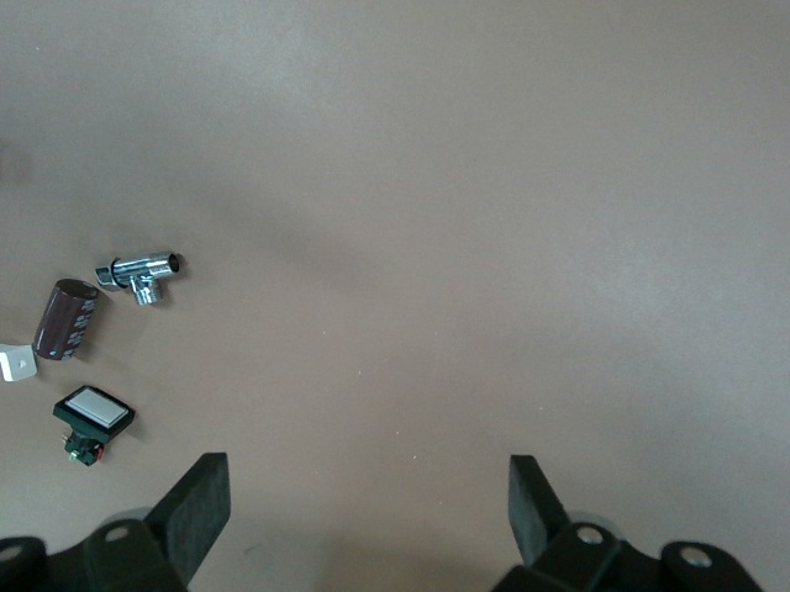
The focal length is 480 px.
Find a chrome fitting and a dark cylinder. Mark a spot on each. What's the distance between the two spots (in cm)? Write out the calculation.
Chrome fitting: at (142, 270), depth ≈ 36.1 cm
Dark cylinder: at (68, 318), depth ≈ 36.9 cm
Difference in the image plane ≈ 7.3 cm
Depth difference = 36.9 − 36.1 = 0.8 cm
Straight-line distance = √(difference in the image plane² + depth difference²) = √(7.3² + 0.8²) = 7.3 cm
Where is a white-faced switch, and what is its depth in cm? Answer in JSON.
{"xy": [93, 417], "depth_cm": 38.1}
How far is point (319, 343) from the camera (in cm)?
38.0
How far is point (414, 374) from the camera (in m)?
0.38
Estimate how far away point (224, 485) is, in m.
0.15
